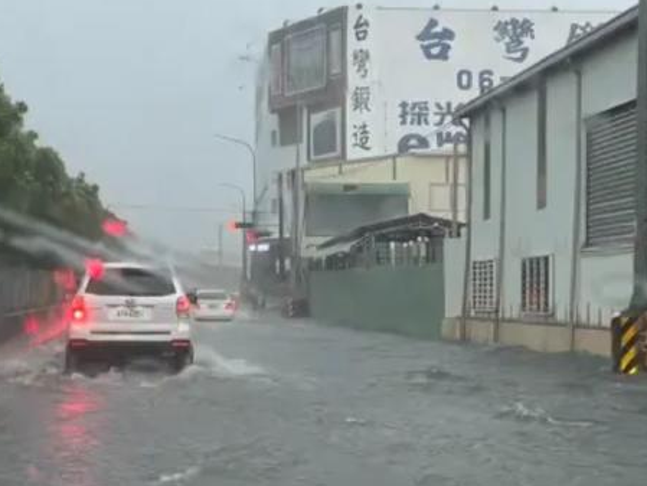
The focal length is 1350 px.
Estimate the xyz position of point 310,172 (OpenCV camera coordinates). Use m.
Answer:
(-0.69, -3.79, 72.38)

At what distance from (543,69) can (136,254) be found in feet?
29.6

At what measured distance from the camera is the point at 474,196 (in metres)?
33.8

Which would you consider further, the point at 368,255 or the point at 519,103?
the point at 368,255

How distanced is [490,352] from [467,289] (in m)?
6.48

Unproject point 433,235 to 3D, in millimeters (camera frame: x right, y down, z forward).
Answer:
(3677, -242, 45176)

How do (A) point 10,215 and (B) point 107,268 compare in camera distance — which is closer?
(B) point 107,268

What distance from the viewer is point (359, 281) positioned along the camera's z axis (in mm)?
48770

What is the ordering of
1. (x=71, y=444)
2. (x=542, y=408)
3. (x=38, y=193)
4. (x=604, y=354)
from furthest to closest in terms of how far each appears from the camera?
(x=38, y=193), (x=604, y=354), (x=542, y=408), (x=71, y=444)

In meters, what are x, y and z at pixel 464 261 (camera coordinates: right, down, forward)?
(3.61, 0.48, 34.33)

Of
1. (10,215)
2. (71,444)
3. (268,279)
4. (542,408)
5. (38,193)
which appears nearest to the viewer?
(71,444)

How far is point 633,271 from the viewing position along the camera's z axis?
69.6ft

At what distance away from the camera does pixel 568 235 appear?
26.2 metres

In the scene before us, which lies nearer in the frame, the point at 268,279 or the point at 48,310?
the point at 48,310

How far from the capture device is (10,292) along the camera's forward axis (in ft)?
105

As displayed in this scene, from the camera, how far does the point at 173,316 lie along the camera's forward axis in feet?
62.5

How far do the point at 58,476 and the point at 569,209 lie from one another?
1805cm

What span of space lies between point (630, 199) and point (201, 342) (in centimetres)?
1142

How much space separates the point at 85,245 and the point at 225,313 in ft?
45.6

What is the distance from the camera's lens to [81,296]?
18.9 m

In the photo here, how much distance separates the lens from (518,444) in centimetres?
1166

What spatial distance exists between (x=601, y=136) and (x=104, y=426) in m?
14.3

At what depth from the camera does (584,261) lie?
82.6ft
